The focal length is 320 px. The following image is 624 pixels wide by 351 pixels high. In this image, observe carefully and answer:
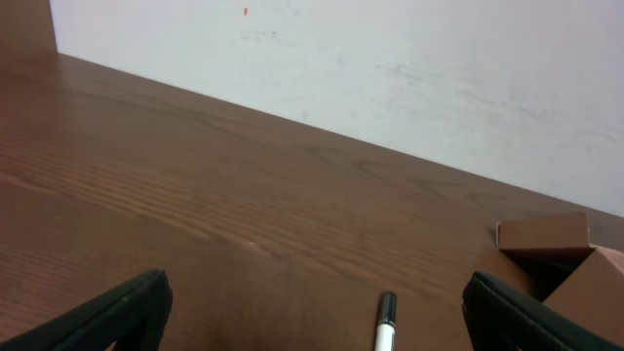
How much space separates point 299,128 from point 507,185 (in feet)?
1.401

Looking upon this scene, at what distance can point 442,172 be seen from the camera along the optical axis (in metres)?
0.602

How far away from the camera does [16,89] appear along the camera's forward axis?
0.475m

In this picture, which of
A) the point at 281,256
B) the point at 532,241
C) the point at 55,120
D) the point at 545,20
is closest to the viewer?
the point at 281,256

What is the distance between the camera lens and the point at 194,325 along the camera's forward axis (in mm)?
249

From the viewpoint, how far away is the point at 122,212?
32.6cm

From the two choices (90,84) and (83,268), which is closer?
(83,268)

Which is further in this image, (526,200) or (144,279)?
(526,200)

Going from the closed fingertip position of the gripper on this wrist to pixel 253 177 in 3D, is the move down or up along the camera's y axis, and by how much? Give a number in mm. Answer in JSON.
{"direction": "up", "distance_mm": 31}

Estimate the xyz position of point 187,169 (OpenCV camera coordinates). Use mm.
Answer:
(-167, -9, 416)

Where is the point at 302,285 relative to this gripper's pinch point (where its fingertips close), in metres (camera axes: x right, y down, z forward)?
(-0.011, 0.072, 0.212)

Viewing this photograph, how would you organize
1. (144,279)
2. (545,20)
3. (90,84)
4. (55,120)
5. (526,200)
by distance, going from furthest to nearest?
1. (526,200)
2. (90,84)
3. (545,20)
4. (55,120)
5. (144,279)

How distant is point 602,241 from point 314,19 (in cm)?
61.4

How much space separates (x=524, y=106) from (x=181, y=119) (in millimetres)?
589

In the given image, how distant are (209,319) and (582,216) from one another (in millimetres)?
380

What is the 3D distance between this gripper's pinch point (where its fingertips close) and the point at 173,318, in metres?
0.205

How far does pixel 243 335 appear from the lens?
251 millimetres

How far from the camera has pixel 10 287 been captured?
238mm

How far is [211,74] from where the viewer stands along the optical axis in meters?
0.608

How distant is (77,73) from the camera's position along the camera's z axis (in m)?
0.569

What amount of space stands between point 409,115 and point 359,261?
1.112ft

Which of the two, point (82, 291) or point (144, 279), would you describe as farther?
point (82, 291)

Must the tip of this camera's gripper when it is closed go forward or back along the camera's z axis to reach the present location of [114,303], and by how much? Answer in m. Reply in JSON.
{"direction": "back", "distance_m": 0.023}

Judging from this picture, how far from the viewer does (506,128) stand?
1.876ft

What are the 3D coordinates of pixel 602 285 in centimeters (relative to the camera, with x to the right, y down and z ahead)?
(26.0, 9.9, 28.3)

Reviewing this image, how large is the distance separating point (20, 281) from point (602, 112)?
2.617ft

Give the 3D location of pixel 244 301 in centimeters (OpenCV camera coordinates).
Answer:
(-6.2, 11.0, 27.6)
